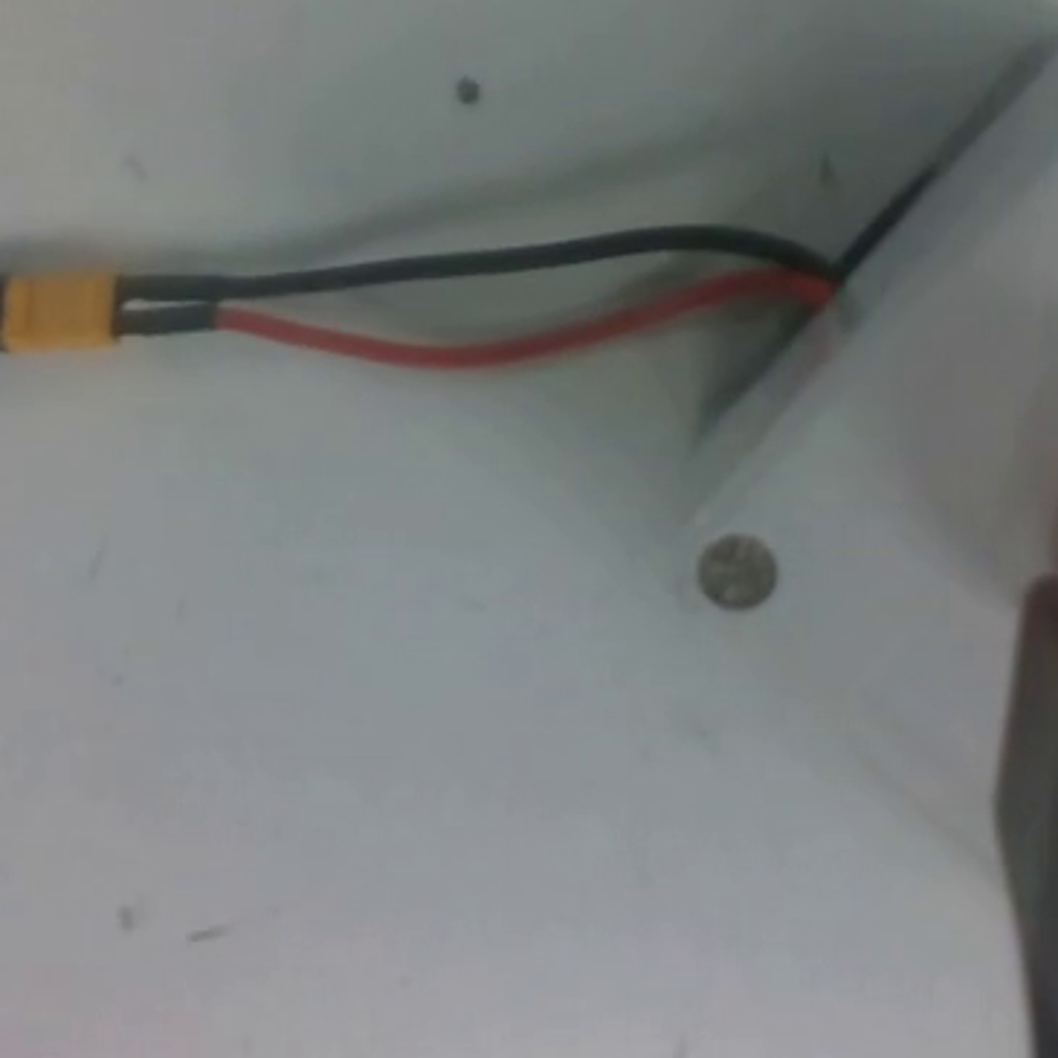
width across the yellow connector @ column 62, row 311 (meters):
0.011
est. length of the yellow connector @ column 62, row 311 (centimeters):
1.6
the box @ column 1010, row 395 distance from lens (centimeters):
16.1
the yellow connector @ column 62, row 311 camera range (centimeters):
24.7
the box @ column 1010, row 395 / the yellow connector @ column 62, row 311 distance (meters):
0.137
